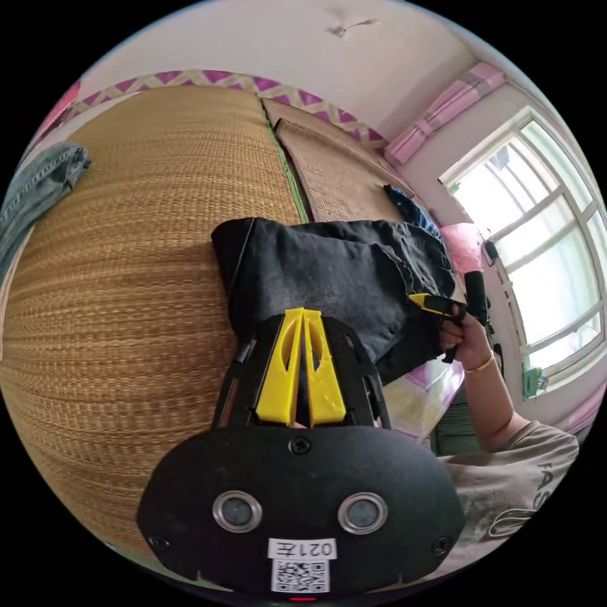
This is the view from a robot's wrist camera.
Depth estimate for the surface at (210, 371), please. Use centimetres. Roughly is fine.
16cm
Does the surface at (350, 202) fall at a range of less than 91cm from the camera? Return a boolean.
True
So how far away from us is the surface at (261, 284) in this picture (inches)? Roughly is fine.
7in
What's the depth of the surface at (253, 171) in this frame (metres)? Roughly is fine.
0.29m
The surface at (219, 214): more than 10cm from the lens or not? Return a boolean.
True
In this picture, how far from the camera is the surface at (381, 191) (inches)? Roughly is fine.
28in
